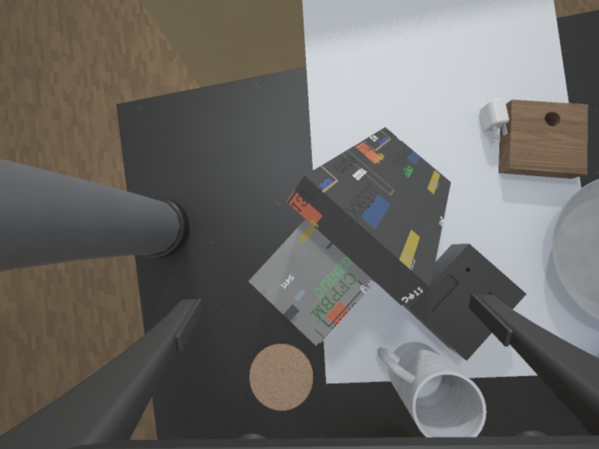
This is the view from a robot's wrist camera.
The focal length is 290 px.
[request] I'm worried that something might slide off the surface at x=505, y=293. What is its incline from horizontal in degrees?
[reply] 0 degrees
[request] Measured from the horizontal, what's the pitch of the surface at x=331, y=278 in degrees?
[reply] 0 degrees
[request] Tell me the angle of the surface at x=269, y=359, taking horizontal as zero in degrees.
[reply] 0 degrees
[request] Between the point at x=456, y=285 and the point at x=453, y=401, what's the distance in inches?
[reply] 5.5 inches
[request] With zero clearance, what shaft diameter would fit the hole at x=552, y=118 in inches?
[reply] 0.8 inches
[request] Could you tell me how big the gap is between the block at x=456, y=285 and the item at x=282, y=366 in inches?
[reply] 6.0 inches
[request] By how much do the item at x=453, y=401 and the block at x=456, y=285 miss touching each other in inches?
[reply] 0.6 inches
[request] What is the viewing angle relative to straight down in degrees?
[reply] 6 degrees
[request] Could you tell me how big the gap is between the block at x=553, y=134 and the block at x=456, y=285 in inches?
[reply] 4.9 inches
